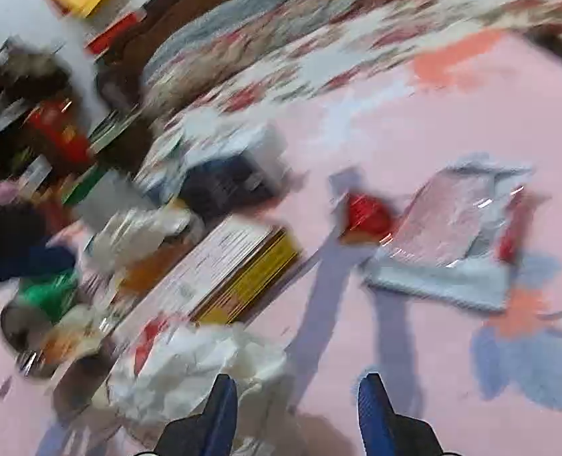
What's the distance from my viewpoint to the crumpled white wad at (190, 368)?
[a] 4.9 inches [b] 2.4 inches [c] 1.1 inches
a
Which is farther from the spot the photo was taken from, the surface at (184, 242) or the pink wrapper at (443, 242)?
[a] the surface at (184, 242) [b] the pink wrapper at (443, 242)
a
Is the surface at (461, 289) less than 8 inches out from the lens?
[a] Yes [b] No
a
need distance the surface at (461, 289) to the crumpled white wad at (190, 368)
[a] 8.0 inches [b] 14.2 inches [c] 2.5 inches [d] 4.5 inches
d
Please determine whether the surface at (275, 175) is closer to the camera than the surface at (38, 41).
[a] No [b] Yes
b
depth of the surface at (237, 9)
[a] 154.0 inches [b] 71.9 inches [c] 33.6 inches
b
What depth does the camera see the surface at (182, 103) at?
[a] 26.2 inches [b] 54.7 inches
b
